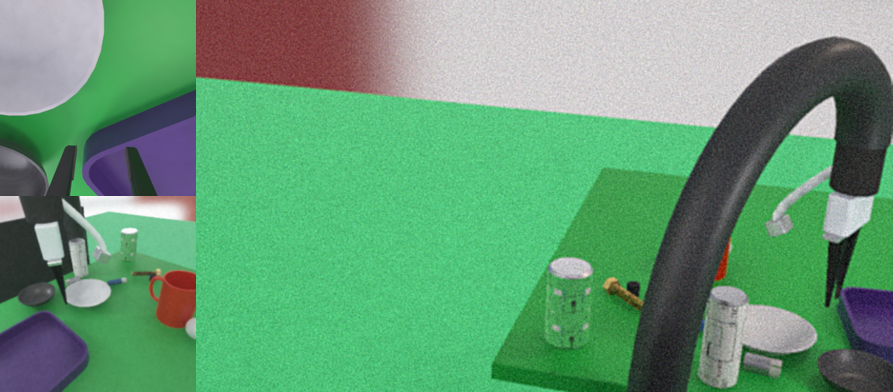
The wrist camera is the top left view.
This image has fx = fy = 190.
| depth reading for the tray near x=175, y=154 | 21.1 cm |
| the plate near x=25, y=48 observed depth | 14.7 cm |
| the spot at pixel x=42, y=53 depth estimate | 14.9 cm |
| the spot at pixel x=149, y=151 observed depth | 20.9 cm |
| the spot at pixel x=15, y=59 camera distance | 15.2 cm |
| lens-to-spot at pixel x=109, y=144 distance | 17.2 cm |
